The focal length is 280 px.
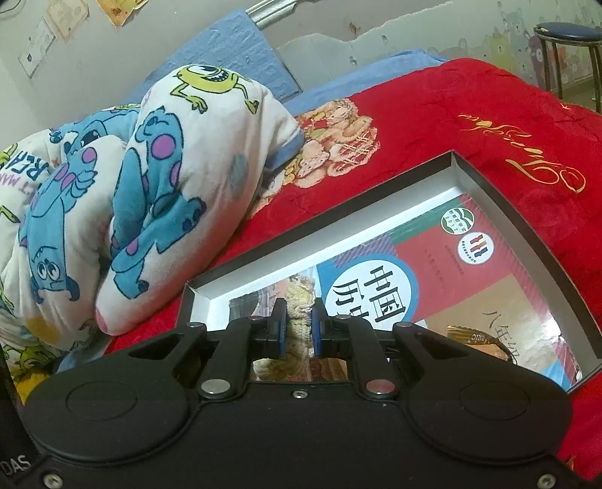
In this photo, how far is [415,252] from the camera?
0.217 metres

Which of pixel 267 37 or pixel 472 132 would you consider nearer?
pixel 472 132

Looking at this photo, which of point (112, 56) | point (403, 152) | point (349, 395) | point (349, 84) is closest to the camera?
point (349, 395)

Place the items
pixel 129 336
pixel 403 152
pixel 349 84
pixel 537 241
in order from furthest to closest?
pixel 349 84, pixel 129 336, pixel 403 152, pixel 537 241

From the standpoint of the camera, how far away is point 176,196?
320 mm

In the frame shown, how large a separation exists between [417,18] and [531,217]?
993mm

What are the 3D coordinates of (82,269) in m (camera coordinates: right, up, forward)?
(-0.345, -0.052, 0.348)

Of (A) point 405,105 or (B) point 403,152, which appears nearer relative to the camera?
(B) point 403,152

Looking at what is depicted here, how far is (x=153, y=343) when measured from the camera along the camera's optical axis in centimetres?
7.4

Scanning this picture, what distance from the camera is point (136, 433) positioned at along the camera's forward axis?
36 millimetres

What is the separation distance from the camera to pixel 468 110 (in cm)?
30.7

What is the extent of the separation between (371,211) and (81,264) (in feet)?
1.398

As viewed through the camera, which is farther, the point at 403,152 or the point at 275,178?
the point at 275,178

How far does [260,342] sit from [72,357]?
0.740 meters

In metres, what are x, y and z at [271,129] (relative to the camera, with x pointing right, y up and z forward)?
(-0.047, 0.177, 0.441)

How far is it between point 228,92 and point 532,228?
0.419 metres

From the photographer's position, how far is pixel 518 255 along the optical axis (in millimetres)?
157

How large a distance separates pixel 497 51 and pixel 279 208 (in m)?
1.178

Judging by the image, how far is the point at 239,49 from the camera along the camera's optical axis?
82.3 centimetres

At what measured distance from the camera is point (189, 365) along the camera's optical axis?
0.071m

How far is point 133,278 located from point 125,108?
38.7cm

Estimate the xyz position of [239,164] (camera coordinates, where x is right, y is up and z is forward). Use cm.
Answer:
(-8.3, 9.9, 37.3)

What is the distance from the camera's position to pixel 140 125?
0.332 m
